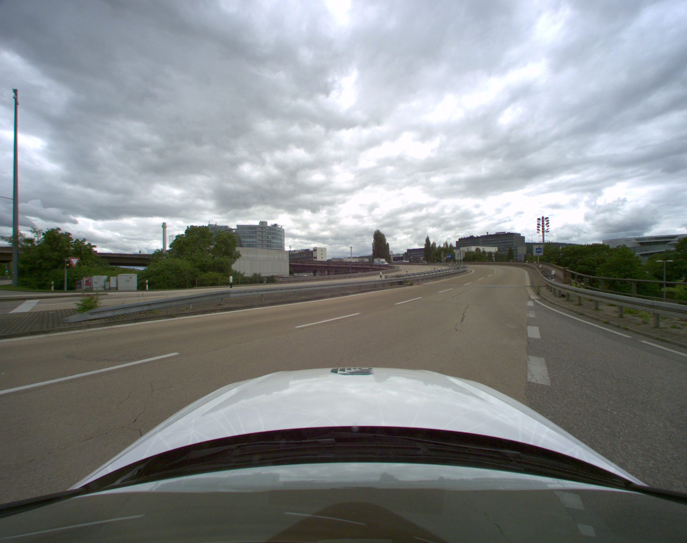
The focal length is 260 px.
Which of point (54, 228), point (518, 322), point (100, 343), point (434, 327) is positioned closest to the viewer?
point (100, 343)

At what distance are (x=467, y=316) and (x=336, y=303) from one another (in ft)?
18.7

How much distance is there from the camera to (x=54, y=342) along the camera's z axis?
5.57 meters

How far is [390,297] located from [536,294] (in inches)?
318

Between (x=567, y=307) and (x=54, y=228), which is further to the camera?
(x=54, y=228)

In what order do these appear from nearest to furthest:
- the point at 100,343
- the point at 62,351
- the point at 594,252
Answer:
the point at 62,351 → the point at 100,343 → the point at 594,252

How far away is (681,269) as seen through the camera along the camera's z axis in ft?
172

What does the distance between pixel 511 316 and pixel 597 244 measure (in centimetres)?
7534

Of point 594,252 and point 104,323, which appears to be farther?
point 594,252

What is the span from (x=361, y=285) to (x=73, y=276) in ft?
103

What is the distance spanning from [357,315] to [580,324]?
6408mm

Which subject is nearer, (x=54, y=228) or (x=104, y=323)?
(x=104, y=323)

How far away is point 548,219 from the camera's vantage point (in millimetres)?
73998

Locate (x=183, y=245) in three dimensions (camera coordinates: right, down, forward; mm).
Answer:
(-35721, -5251, 55843)

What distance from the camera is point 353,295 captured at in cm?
1573

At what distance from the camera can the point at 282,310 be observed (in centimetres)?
1003

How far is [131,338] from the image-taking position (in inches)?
228

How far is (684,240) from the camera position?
181ft

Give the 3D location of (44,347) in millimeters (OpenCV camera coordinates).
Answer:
(-6051, 1516, 5125)

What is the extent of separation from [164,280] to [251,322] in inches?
1125

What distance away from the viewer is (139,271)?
30.2 m

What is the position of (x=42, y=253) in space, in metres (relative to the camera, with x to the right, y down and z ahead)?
(-34.14, -1.77, 28.64)

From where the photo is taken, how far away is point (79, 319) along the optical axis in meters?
7.41
